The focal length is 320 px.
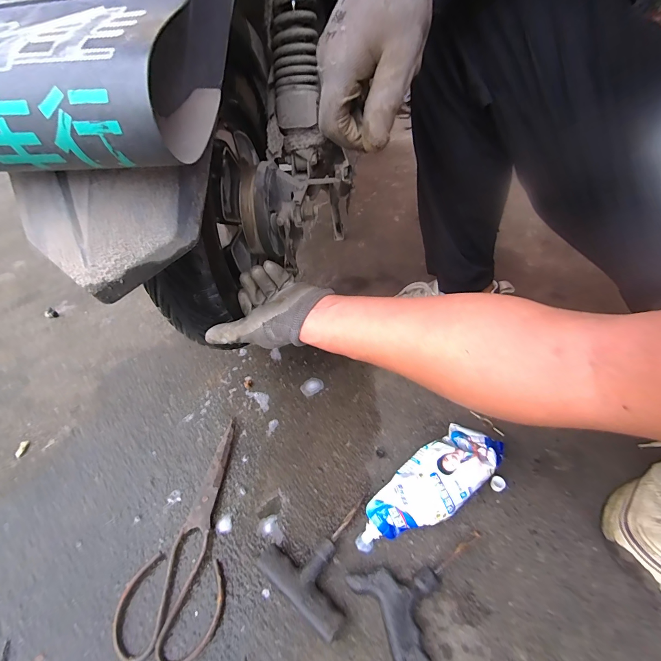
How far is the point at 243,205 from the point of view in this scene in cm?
41.9

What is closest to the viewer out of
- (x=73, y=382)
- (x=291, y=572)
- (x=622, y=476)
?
(x=291, y=572)

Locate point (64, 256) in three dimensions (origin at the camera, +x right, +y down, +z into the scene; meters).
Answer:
(-0.203, -0.057, 0.246)

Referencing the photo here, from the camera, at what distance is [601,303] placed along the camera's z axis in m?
0.586

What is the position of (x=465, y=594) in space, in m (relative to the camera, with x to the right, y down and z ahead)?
(0.133, 0.260, 0.315)

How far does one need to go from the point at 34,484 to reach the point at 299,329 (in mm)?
445

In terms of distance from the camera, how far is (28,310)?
0.743 meters

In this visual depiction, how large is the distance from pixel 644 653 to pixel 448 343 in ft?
1.114

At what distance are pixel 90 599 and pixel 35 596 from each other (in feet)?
0.205

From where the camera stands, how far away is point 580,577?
0.317m

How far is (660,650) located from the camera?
0.283 meters

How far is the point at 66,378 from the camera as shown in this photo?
575 mm

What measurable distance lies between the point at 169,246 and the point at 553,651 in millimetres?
479

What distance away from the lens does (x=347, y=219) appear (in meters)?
0.932

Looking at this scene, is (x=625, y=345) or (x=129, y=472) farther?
(x=129, y=472)

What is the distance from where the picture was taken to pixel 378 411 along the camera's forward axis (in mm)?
477

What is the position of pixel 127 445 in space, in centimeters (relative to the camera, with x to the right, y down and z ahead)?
(-29.7, 16.9, 47.0)

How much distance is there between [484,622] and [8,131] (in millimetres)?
510

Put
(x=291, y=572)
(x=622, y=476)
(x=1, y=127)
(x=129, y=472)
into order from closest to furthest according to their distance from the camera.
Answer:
(x=1, y=127)
(x=291, y=572)
(x=622, y=476)
(x=129, y=472)

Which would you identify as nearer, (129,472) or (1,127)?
(1,127)

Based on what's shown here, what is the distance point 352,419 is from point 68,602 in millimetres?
371

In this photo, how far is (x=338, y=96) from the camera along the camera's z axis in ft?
0.800

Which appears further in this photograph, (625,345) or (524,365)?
(524,365)
